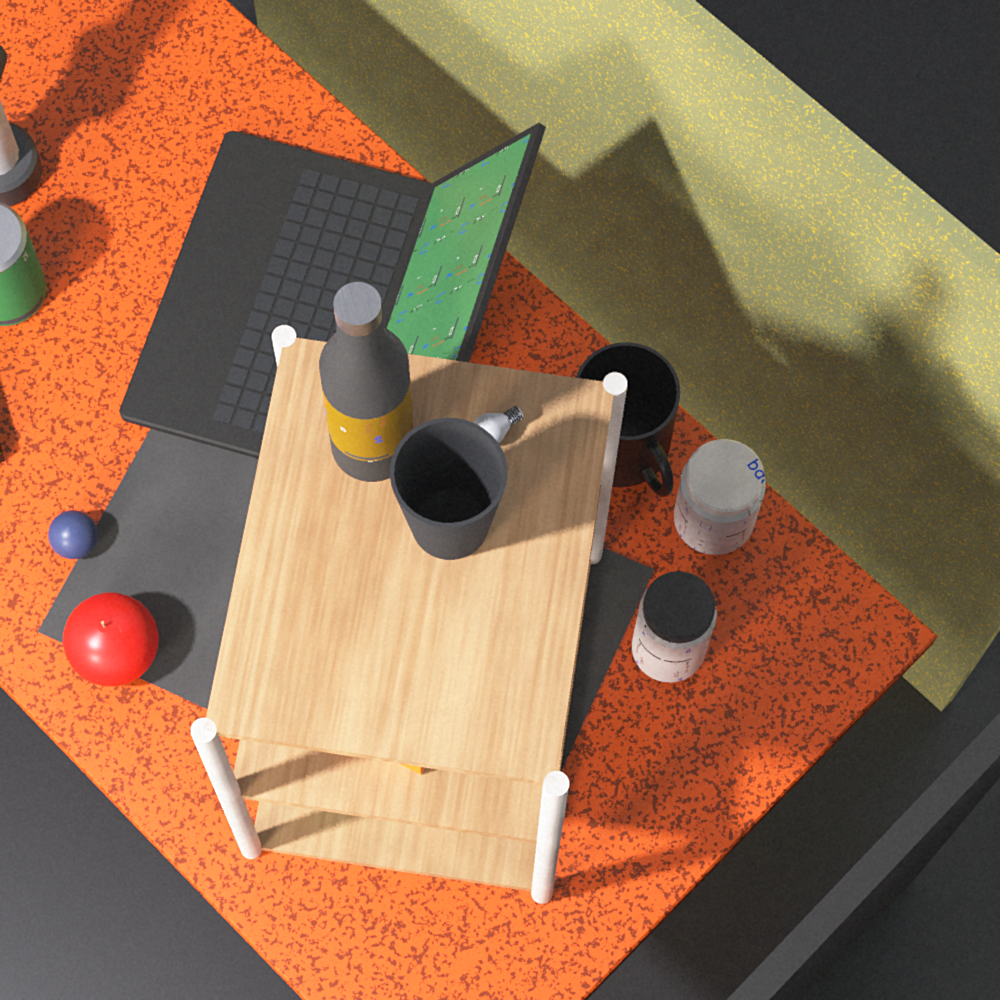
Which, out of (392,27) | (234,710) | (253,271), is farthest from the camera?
(392,27)

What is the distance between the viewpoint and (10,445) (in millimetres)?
2092

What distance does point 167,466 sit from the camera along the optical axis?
208.5 centimetres

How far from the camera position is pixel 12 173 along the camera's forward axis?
7.054 feet

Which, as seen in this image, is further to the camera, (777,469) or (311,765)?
(777,469)

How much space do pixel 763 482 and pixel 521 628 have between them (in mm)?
402

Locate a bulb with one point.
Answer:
[499,422]

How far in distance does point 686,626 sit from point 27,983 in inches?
40.69

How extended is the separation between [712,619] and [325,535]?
39.2cm

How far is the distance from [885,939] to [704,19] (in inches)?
43.62

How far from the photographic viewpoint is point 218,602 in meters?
2.040

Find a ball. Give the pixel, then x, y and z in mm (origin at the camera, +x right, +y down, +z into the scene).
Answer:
(72, 534), at (-366, 30, 2017)

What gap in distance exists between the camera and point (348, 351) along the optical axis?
151.3cm

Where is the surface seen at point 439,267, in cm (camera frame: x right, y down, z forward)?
(-5.3, -20.4, 206.7)

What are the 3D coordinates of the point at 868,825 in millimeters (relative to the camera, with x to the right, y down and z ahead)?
(414, 366, 2645)

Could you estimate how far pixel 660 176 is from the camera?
7.379 ft

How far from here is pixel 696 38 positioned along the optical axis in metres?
2.001

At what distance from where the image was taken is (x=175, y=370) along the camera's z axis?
6.906ft

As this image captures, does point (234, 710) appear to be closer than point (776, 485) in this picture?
Yes
